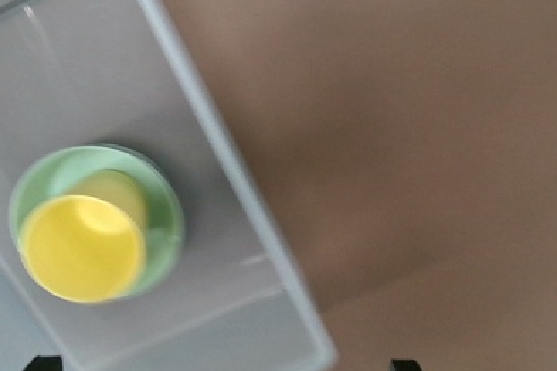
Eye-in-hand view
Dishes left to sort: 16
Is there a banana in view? No, there is no banana in view.
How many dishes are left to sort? There are 16 dishes left to sort.
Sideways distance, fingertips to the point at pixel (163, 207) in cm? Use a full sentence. Taken left-right from the claw, the point at pixel (163, 207) is located 6.4 centimeters left.
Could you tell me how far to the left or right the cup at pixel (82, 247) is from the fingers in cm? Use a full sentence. To be in line with the cup at pixel (82, 247), the fingertips should slide 10.7 centimeters left.
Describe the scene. A yellow cup sits on a round, pale green dish inside a translucent grey plastic bin. The bin rests on a plain brown surface, and two dark gripper tips show at the bottom edge. The image is slightly blurry.
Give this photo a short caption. Tableware in a plastic bin
